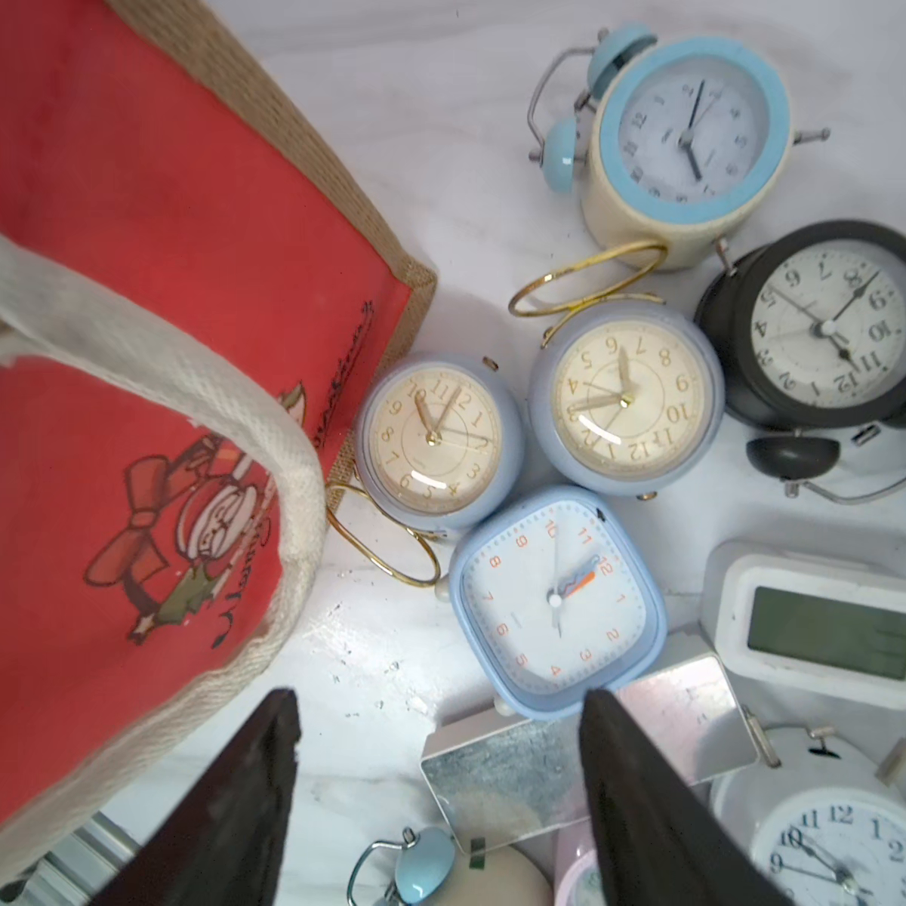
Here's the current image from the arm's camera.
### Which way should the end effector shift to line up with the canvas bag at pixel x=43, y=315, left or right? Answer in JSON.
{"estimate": "left"}

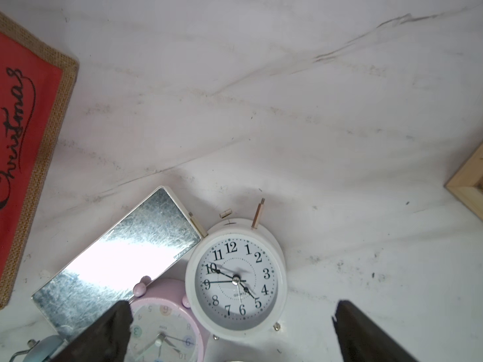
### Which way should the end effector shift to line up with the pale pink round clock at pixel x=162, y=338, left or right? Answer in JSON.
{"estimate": "left"}

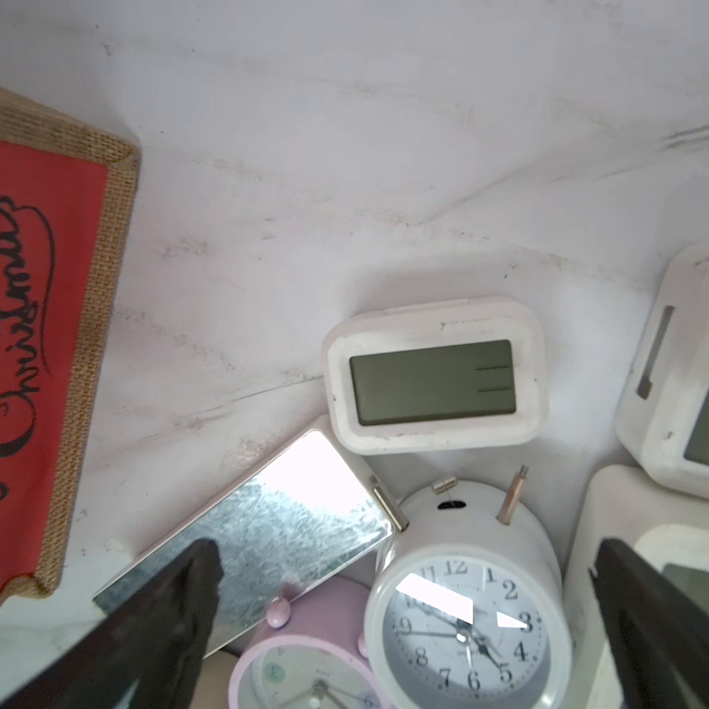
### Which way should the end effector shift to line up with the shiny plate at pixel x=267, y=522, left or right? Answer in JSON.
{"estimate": "left"}

